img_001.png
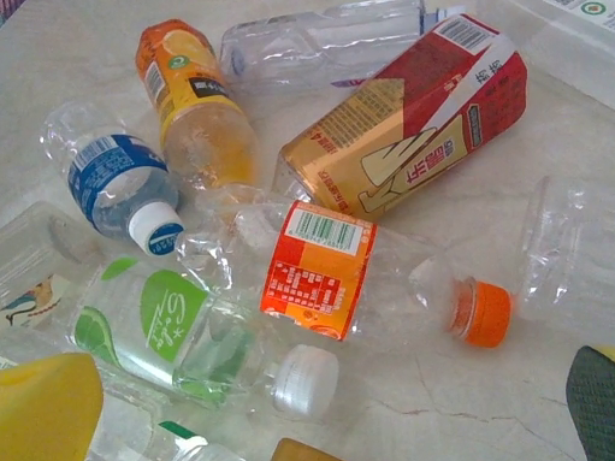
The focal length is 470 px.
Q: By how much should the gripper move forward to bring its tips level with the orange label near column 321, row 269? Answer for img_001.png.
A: 104 millimetres
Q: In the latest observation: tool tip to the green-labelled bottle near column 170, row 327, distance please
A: 161 millimetres
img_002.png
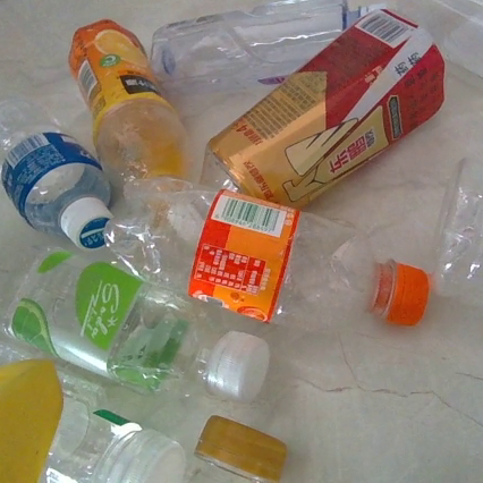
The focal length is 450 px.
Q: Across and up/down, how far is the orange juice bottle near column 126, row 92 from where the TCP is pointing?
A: 105 millimetres left, 11 millimetres up
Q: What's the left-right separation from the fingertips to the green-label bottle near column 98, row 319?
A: 91 millimetres left
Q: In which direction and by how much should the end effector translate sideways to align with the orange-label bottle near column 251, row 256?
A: 12 millimetres left
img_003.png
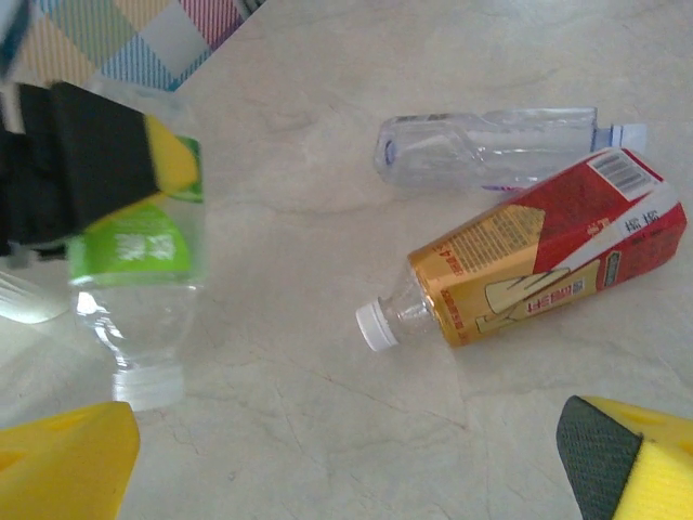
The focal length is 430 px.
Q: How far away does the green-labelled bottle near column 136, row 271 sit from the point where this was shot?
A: 180 millimetres
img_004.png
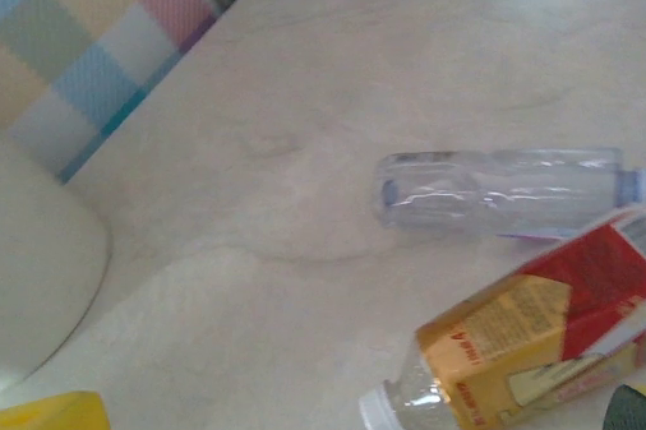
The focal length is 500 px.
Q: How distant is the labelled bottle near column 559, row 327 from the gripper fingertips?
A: 169 millimetres
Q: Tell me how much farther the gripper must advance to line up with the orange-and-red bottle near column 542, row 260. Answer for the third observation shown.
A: 132 millimetres
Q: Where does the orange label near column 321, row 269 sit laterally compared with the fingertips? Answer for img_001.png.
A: 4 millimetres left
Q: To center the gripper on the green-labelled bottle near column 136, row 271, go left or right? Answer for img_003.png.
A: left
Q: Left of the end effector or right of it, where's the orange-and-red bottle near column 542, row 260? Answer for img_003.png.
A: right
